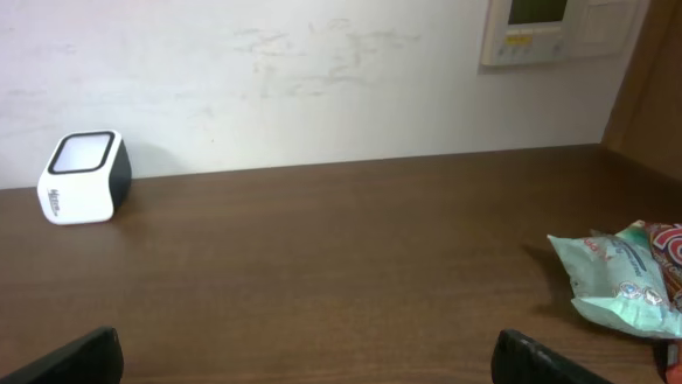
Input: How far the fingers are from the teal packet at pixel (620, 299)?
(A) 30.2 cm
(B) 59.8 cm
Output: A
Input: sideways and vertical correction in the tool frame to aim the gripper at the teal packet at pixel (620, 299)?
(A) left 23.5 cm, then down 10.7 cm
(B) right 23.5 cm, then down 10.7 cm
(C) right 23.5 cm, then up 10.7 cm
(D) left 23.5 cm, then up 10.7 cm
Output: B
